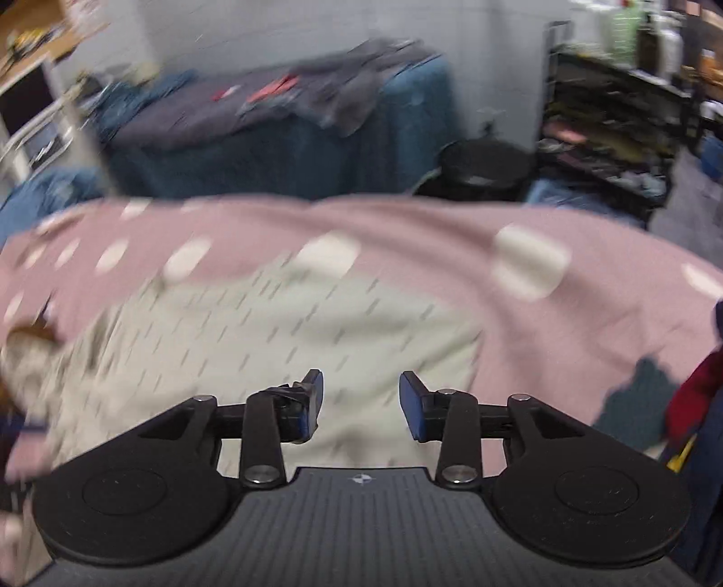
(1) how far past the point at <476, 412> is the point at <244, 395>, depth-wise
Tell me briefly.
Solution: Around 0.157 metres, I think.
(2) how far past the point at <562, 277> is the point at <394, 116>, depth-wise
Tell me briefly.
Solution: Around 0.525 metres, I think.
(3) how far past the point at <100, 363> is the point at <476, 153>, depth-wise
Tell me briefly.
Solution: Around 0.624 metres, I think.
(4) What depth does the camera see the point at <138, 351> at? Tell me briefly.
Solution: Roughly 0.306 metres.
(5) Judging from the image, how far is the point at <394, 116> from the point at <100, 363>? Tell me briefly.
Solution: About 0.785 metres.
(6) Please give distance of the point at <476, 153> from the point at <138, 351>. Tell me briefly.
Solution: Around 0.994 metres.
